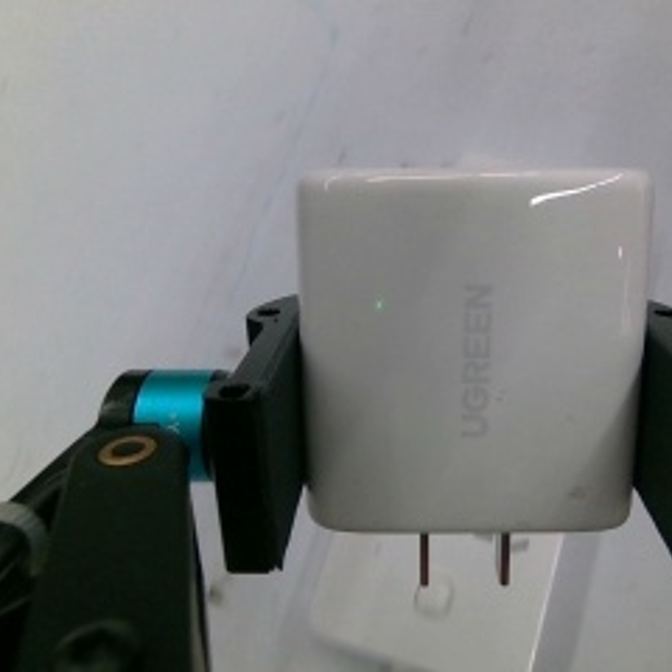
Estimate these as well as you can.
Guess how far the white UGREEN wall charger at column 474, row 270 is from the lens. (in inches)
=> 3.3 in
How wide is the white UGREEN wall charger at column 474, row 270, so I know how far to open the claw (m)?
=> 0.049 m
